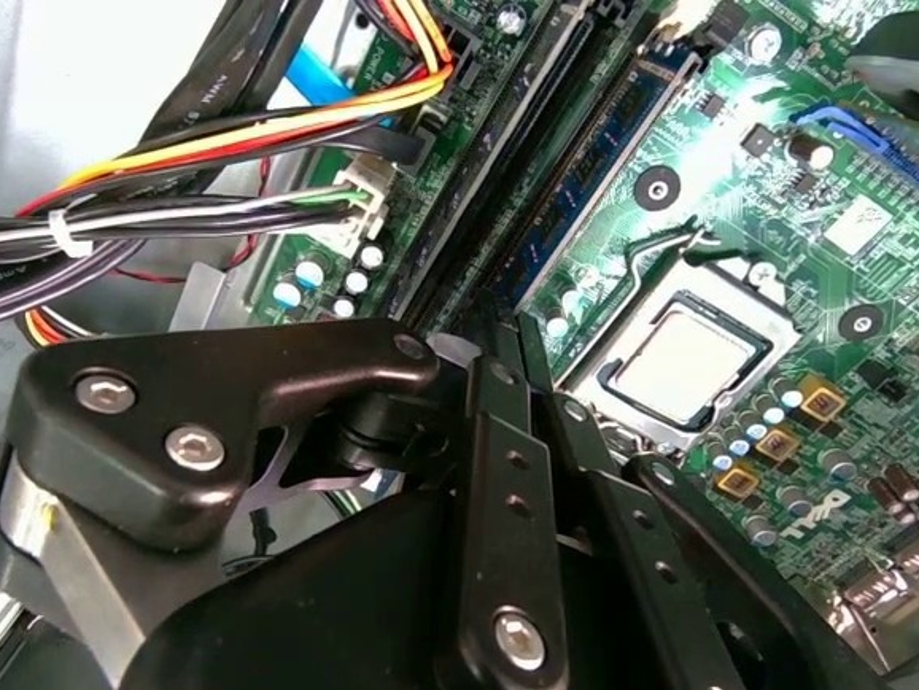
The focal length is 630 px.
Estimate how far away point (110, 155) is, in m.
0.18
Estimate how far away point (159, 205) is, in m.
0.12
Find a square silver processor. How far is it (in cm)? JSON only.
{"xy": [697, 341], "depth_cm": 18.1}
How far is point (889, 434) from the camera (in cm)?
20.2
